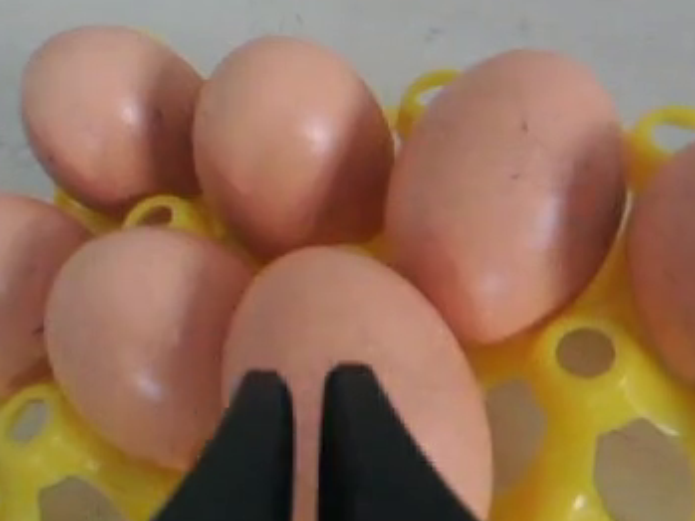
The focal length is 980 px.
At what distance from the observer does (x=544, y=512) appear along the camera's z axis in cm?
17.1

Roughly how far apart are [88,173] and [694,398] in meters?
0.133

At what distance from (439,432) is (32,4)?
26.3 centimetres

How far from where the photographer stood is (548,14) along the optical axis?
27.0 centimetres

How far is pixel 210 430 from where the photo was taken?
0.180 m

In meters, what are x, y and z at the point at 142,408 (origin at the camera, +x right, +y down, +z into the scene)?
(-0.037, 0.026, 0.176)

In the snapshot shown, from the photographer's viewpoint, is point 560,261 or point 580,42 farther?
point 580,42

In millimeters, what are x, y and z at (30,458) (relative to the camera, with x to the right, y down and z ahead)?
(-62, 39, 196)

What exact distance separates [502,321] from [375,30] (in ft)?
0.449

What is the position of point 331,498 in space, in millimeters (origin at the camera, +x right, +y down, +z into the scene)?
(-2, 22, 92)

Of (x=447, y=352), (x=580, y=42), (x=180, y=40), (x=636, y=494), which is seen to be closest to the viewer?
(x=447, y=352)

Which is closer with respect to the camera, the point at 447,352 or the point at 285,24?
the point at 447,352

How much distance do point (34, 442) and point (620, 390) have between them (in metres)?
0.111

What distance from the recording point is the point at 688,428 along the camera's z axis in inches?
7.02

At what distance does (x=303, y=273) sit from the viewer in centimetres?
16.6

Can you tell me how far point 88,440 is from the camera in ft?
0.635

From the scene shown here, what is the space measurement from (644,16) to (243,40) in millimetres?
120

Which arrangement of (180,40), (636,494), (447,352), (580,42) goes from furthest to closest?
1. (180,40)
2. (580,42)
3. (636,494)
4. (447,352)

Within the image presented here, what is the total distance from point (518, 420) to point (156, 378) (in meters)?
0.066

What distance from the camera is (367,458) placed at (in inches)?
3.78

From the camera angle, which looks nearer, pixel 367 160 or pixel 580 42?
pixel 367 160

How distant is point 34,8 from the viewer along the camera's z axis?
0.347 m

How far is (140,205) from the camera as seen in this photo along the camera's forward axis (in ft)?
0.723
